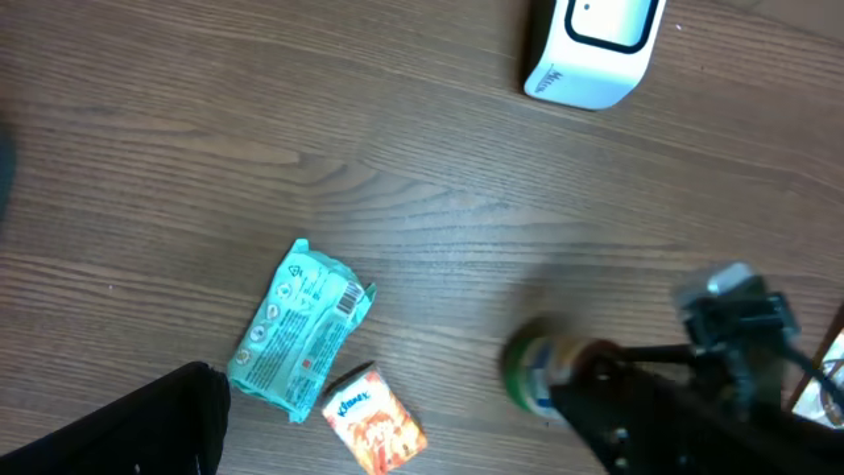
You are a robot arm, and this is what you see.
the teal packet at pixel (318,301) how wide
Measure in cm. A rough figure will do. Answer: I'd estimate 7 cm.
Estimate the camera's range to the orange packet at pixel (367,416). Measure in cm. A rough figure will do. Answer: About 33 cm from the camera.
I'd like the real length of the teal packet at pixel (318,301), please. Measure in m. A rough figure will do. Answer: I'd put the teal packet at pixel (318,301) at 0.12 m.
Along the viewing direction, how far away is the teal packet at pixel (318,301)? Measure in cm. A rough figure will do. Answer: 34 cm, roughly.
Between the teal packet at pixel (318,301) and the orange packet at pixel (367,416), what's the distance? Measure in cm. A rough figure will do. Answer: roughly 10 cm
